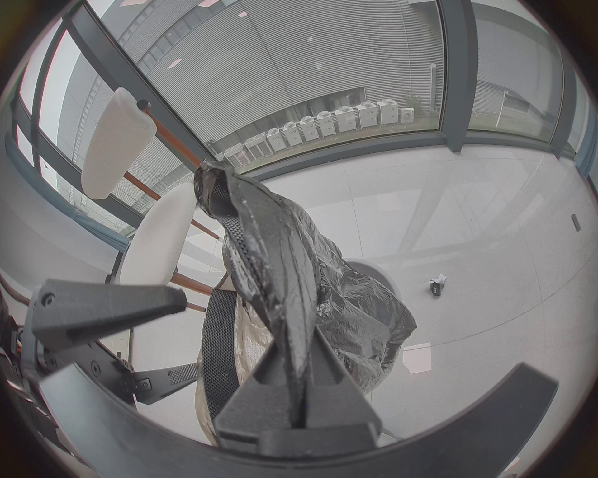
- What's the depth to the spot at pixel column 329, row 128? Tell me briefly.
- The spot at pixel column 329, row 128 has a depth from the camera of 749 mm.
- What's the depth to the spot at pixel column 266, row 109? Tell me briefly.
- The spot at pixel column 266, row 109 has a depth from the camera of 664 mm.
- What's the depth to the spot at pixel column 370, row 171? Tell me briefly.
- The spot at pixel column 370, row 171 has a depth from the camera of 719 mm.
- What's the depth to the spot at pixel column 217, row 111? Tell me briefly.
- The spot at pixel column 217, row 111 has a depth from the camera of 650 mm.
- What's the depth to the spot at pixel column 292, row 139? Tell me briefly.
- The spot at pixel column 292, row 139 has a depth from the camera of 822 mm.
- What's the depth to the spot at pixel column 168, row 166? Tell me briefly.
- The spot at pixel column 168, row 166 has a depth from the camera of 915 mm.
